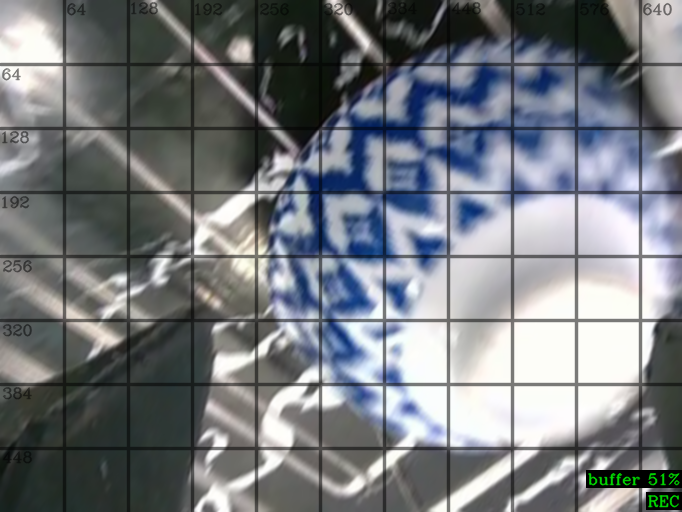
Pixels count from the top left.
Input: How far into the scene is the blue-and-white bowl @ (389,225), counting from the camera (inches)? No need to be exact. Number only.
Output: 7
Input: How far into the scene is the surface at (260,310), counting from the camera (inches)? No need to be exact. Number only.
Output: 10
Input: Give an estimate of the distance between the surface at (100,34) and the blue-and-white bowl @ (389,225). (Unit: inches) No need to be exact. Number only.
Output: 3
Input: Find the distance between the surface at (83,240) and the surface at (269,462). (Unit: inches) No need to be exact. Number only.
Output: 4
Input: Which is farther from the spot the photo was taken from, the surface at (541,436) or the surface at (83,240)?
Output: surface at (83,240)
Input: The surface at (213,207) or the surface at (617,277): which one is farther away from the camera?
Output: surface at (213,207)
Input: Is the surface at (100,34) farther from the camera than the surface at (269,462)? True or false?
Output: False
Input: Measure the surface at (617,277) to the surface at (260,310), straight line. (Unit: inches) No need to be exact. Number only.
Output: 5
